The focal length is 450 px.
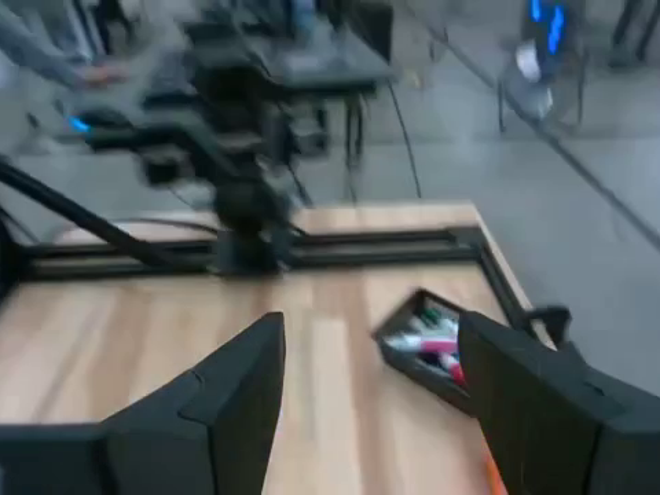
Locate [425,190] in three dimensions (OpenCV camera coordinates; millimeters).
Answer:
(520, -311, 2441)

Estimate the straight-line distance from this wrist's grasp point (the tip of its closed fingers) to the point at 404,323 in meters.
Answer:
0.48

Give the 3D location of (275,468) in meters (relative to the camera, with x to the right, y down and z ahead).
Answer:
(-0.056, 0.227, 0.457)

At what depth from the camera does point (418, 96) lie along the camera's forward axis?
347.0 cm

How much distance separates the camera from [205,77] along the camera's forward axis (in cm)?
41.2

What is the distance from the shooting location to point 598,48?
145.99 inches

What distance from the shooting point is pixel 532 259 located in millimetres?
1985

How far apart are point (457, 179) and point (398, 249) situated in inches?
77.25

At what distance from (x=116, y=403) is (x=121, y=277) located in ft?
0.75

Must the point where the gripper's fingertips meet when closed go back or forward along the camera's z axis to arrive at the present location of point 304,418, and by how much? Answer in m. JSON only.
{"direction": "forward", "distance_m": 0.390}

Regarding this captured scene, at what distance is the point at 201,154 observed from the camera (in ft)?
1.34

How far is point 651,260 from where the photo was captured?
6.449 ft

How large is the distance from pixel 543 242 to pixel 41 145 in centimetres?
285.3

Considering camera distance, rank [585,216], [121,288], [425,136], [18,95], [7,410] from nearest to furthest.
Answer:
1. [7,410]
2. [121,288]
3. [585,216]
4. [425,136]
5. [18,95]

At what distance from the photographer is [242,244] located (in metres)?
0.67

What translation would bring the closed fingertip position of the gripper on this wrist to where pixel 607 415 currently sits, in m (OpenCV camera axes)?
(0.027, 0.003, -0.050)

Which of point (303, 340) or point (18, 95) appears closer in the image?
point (303, 340)

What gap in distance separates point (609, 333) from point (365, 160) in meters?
1.53

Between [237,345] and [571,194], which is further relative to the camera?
[571,194]

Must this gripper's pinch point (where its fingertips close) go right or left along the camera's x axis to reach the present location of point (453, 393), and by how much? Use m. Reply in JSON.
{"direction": "right", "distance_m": 0.125}

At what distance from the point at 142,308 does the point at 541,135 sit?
2.95m

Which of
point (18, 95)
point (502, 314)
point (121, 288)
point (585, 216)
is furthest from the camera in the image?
point (18, 95)

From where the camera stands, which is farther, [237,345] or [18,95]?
[18,95]

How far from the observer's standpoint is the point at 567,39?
3173 millimetres

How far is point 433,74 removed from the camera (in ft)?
12.14

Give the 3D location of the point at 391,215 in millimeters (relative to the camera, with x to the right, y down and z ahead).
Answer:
(107, -56, 783)

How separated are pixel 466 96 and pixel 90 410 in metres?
3.52
